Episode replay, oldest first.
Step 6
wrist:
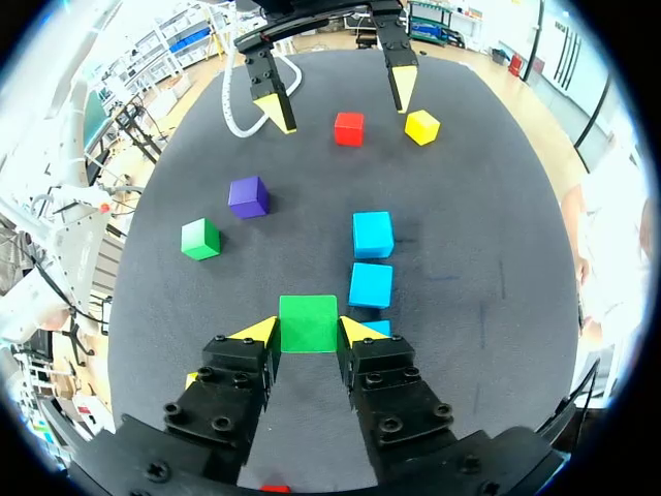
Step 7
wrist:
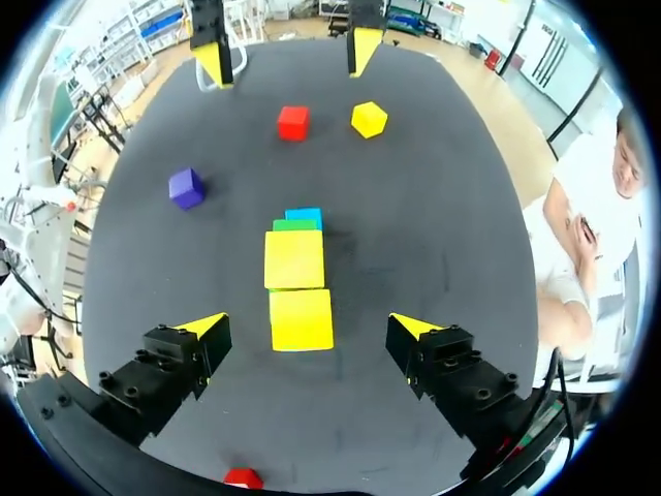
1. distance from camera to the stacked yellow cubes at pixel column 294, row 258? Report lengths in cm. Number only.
11.0
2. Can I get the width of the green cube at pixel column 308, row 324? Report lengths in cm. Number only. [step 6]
2.7
